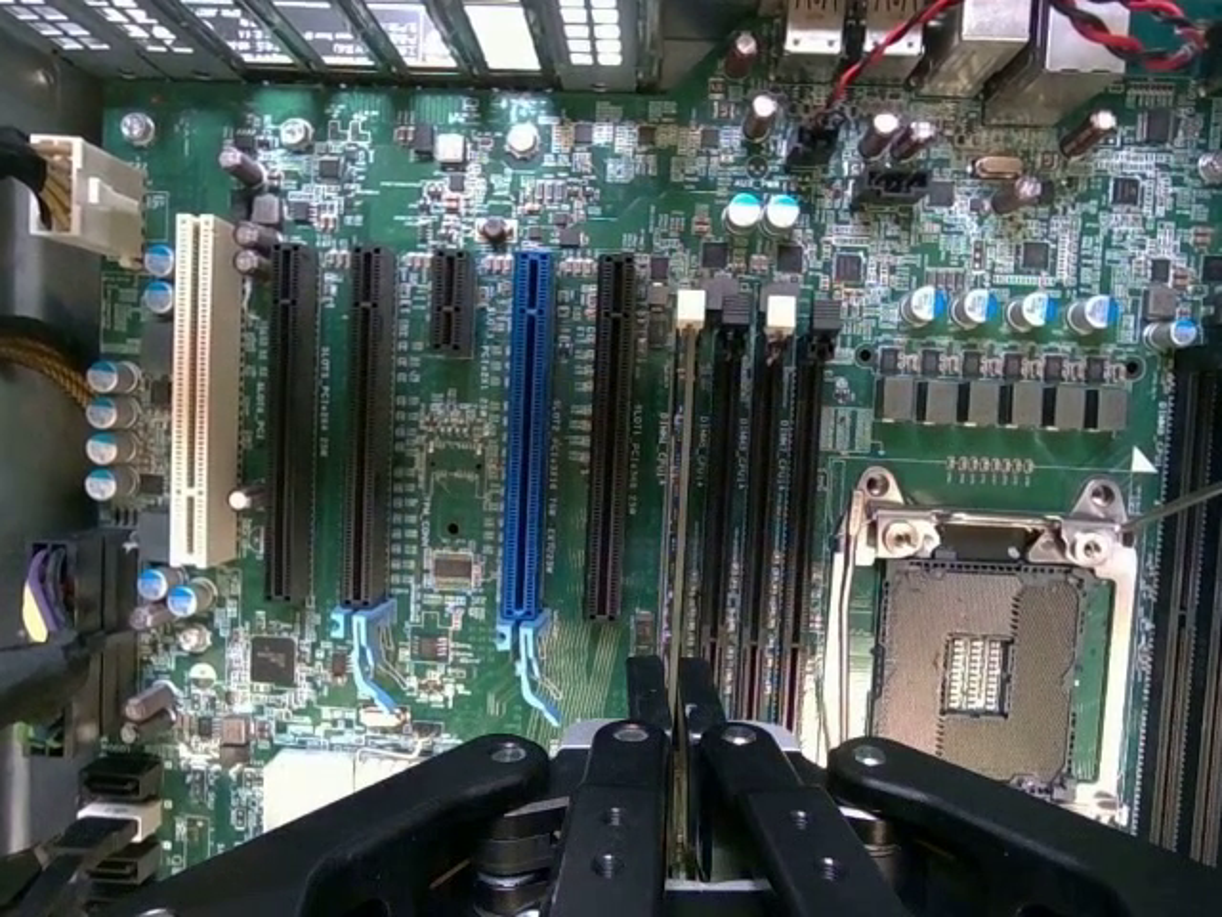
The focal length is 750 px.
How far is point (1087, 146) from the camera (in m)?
0.179
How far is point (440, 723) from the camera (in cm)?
19.8
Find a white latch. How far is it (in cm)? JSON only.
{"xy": [692, 300], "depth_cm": 17.2}
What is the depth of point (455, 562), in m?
0.196
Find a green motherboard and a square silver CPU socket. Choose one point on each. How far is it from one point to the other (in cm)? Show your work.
Green motherboard: at (442, 499), depth ≈ 19.5 cm
Square silver CPU socket: at (984, 671), depth ≈ 18.9 cm
Offset across the image ≈ 14.5 cm
Depth offset = 19.5 − 18.9 = 0.6 cm
Total distance = √(offset across the image² + depth offset²) = √(14.5² + 0.6²) = 14.5 cm
